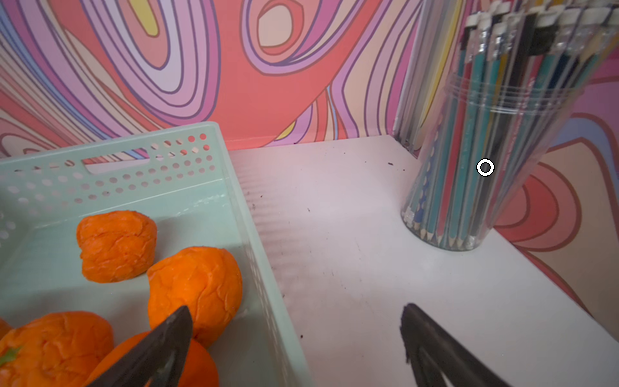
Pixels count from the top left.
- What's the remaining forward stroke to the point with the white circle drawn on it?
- The gripper's remaining advance to be level with the point with the white circle drawn on it is 10.1 cm.
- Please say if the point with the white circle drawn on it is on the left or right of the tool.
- Relative to the end effector, the point with the white circle drawn on it falls on the right.
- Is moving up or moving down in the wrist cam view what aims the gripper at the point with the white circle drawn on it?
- To line up on the point with the white circle drawn on it, the camera view shows the gripper should go up.
